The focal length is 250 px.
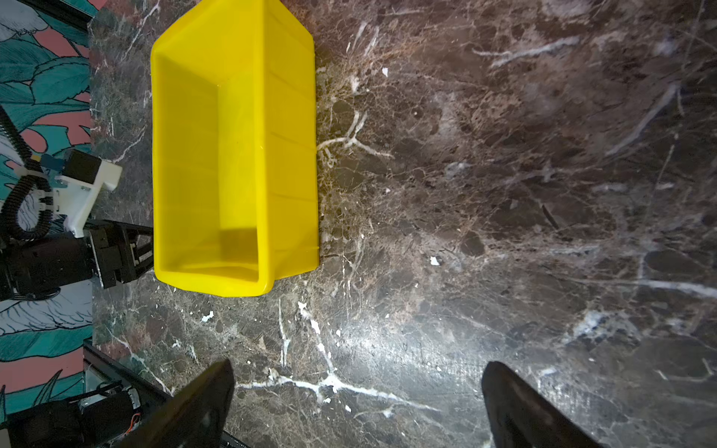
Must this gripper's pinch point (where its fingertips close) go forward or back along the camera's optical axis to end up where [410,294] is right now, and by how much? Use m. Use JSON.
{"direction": "forward", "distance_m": 0.113}

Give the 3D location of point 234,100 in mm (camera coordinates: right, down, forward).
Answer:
(-145, -142, 304)

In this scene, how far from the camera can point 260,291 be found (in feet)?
0.61

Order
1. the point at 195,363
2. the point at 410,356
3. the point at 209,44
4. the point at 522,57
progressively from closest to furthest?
the point at 522,57 → the point at 410,356 → the point at 209,44 → the point at 195,363

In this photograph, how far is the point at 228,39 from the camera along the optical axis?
9.76 inches

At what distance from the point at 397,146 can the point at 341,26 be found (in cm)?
12.8

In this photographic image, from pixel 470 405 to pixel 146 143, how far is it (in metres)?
0.59

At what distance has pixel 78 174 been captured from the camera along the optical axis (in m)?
0.28

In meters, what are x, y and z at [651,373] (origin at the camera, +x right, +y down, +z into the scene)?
(0.166, 0.076, 0.140)

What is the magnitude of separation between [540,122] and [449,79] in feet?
0.23

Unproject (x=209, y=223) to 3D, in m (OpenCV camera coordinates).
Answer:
(-0.178, -0.005, 0.307)

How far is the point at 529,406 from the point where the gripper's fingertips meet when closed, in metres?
0.06

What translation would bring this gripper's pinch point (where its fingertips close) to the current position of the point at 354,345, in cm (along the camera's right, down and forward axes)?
(0.0, 5.2, 14.0)

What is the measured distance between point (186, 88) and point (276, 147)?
182mm

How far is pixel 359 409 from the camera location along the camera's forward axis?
0.762ft

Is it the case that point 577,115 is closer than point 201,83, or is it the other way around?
point 577,115

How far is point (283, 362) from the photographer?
280mm

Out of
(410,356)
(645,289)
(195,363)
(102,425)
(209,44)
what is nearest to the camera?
(645,289)

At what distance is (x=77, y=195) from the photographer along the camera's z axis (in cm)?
27.7

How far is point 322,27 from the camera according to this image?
0.25 meters

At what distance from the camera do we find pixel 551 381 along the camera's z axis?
0.16 meters

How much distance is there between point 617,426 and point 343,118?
0.28 m

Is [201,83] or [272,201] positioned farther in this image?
[201,83]

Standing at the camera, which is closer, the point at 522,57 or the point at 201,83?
the point at 522,57

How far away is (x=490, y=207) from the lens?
179mm

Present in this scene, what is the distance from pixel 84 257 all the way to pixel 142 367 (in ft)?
0.92

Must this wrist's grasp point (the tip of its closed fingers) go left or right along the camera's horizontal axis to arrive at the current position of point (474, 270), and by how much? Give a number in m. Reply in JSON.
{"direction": "right", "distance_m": 0.087}
